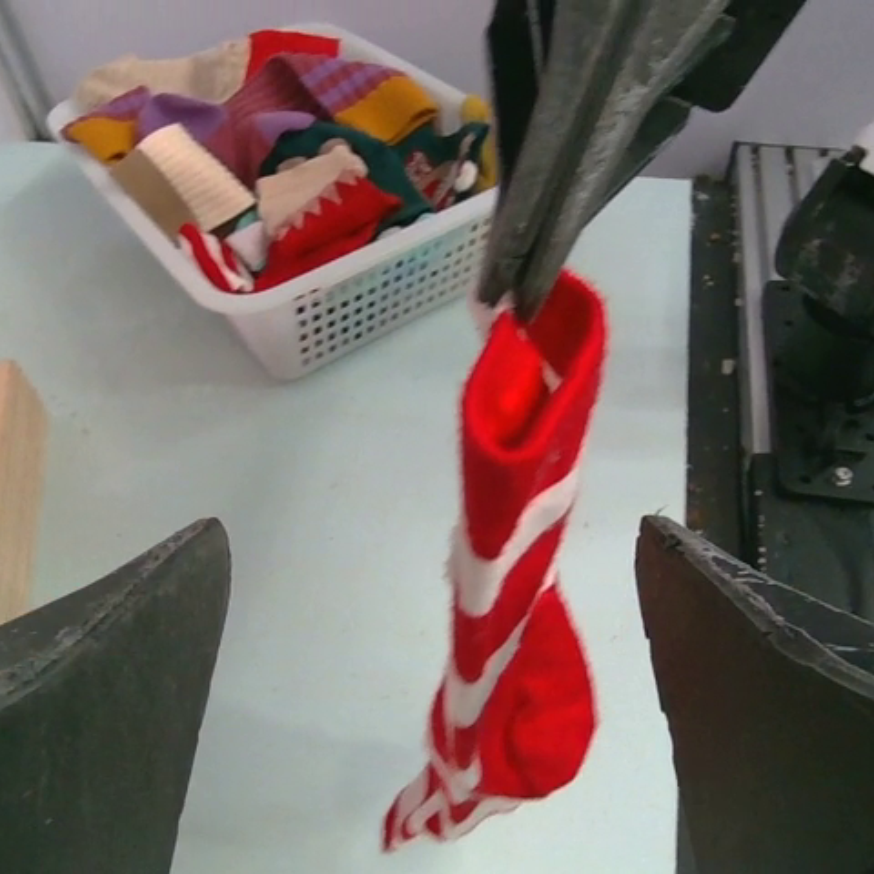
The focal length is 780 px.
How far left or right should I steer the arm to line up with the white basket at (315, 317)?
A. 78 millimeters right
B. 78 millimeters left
B
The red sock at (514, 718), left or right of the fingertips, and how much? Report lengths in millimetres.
17 millimeters right.
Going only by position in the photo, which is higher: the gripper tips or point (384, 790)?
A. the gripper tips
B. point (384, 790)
A
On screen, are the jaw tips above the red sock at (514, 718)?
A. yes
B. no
A
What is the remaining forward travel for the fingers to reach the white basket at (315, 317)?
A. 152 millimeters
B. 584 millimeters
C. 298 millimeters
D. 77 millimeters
C
